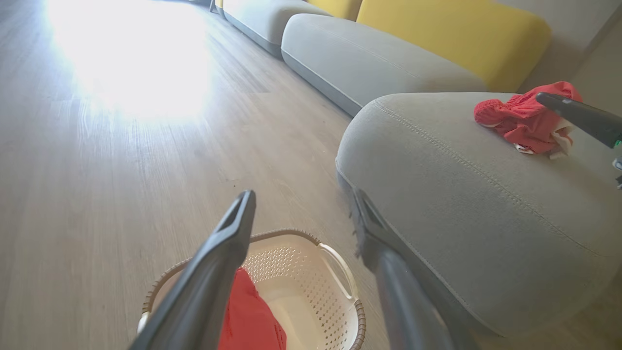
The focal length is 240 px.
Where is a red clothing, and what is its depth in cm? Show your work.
Position in the image: (521, 119)
Opposite edges: (524, 93), (539, 153)
Size in pixels = √((539 - 524)² + (153 - 93)²) = 62 px
Actual size ≈ 12.1 cm
Distance = focal length · actual size / size in pixels = 240 · 12.1 / 62 = 46.8 cm
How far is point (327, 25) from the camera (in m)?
1.268
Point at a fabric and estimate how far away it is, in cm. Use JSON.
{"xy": [484, 34], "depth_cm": 108.5}
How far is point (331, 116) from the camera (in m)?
1.223
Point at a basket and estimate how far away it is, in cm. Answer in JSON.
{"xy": [316, 306], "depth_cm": 47.4}
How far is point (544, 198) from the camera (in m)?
0.369
